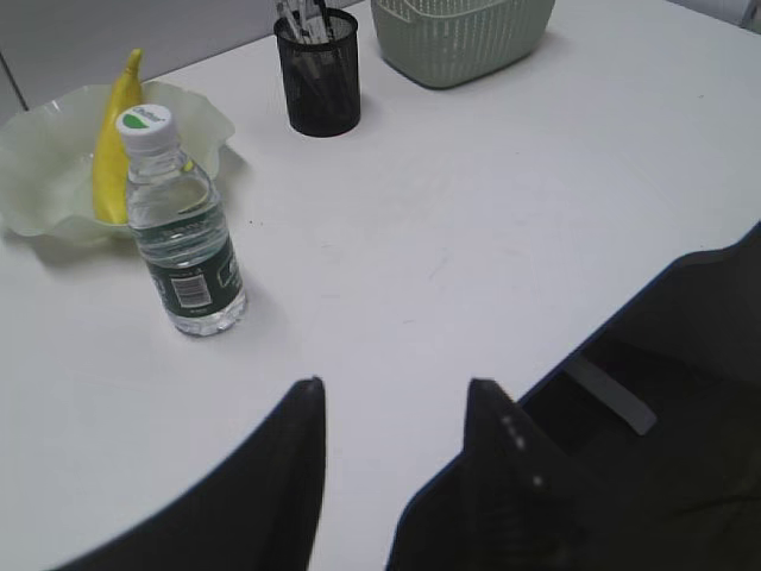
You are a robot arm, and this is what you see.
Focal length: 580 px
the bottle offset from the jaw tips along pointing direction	24.6 cm
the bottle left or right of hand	left
